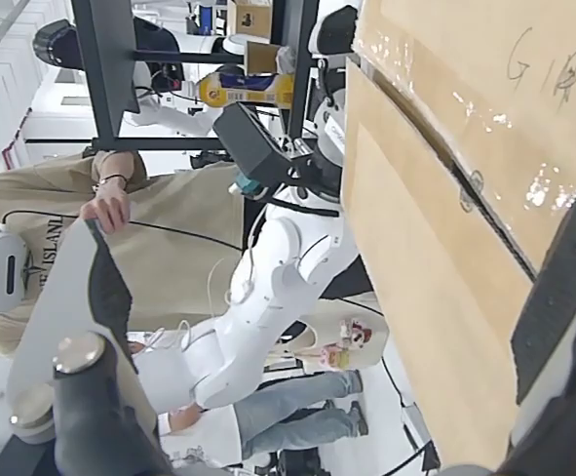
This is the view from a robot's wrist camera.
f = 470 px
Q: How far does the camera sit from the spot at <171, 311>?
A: 102.5 centimetres
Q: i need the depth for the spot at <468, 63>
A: 15.5 centimetres
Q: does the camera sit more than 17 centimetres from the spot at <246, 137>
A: Yes
